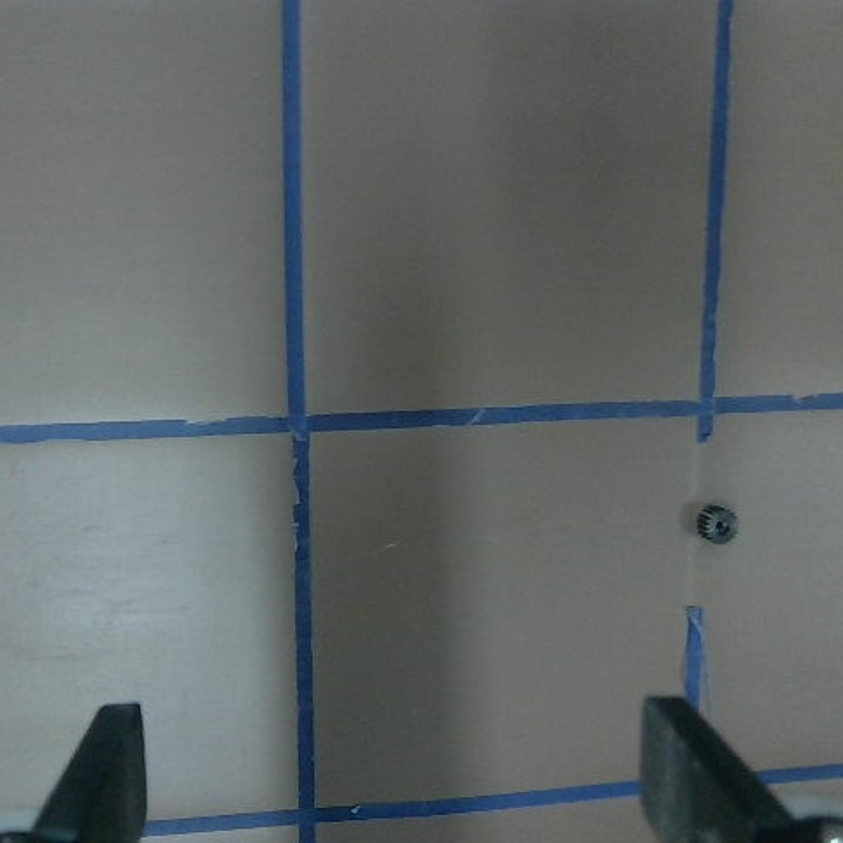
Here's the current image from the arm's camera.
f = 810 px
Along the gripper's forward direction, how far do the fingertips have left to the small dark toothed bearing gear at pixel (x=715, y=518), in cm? 32.3 cm more.
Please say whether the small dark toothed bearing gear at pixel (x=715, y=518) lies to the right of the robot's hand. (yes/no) yes
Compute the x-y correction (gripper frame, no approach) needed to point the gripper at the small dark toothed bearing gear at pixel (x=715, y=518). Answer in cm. It's 22.1 cm to the right and 3.4 cm down.
